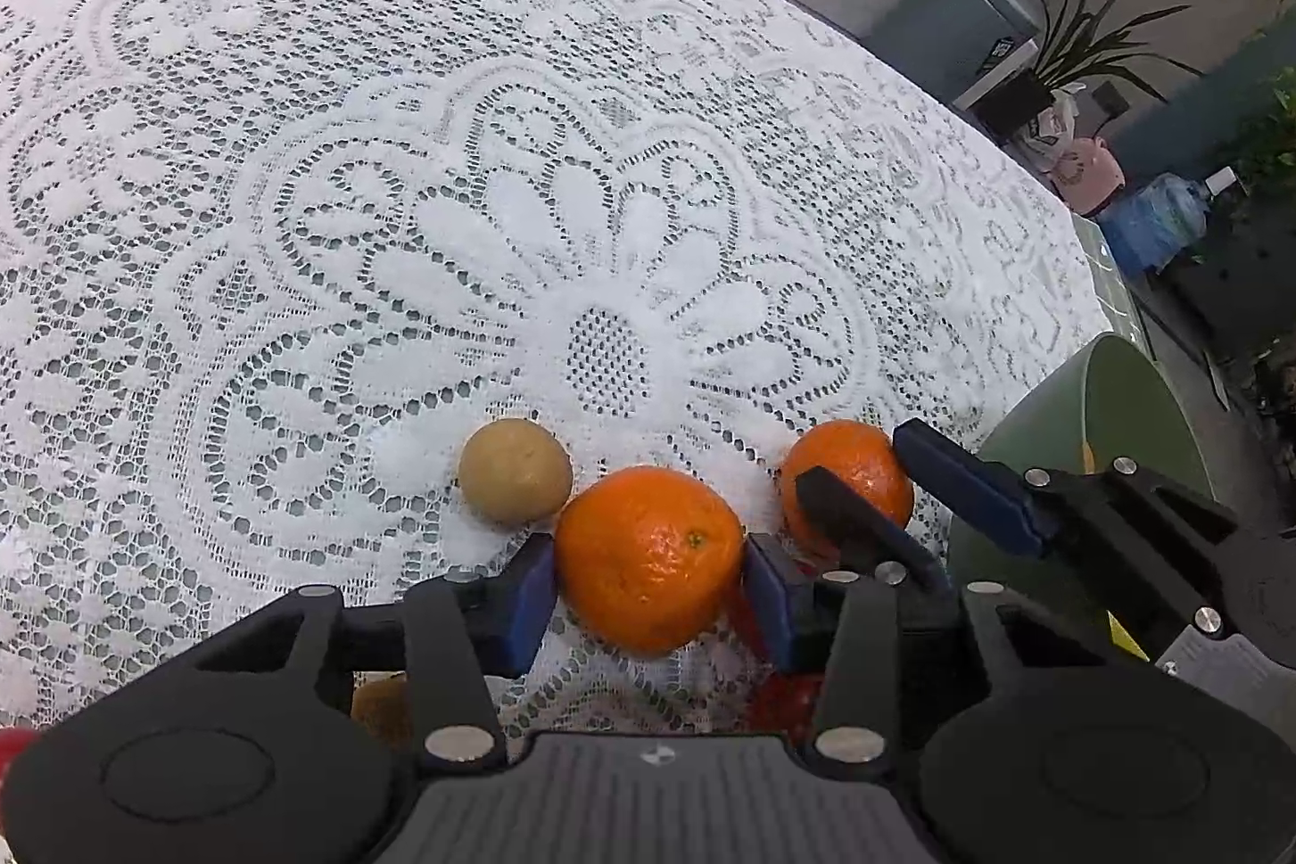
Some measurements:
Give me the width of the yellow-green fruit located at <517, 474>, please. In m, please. 0.026
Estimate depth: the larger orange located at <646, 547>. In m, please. 0.137
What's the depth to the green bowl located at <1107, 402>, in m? 0.262
